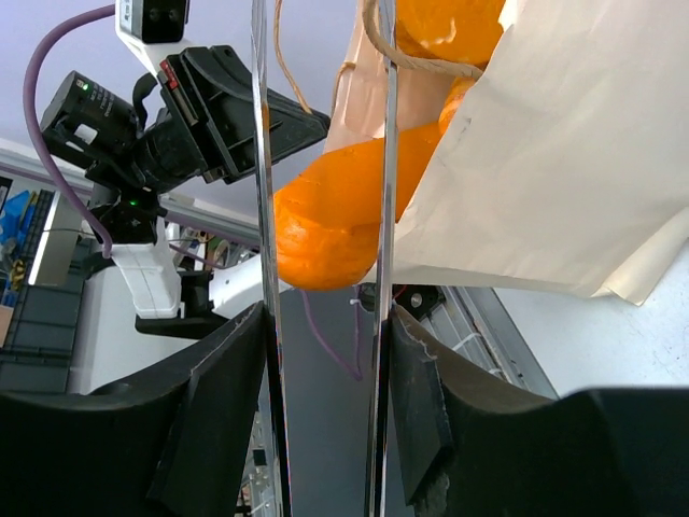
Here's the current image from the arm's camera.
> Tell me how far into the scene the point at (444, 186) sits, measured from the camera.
Approx. 20.8 centimetres.
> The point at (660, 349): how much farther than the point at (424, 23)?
Approx. 9.2 centimetres.
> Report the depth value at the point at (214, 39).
Approx. 61.0 centimetres.
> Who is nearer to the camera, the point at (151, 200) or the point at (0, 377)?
The point at (151, 200).
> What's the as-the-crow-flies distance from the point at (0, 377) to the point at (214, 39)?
Approx. 214.7 centimetres.
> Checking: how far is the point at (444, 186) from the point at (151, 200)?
Approx. 31.8 centimetres.
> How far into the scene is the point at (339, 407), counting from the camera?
Approx. 67.0 centimetres.
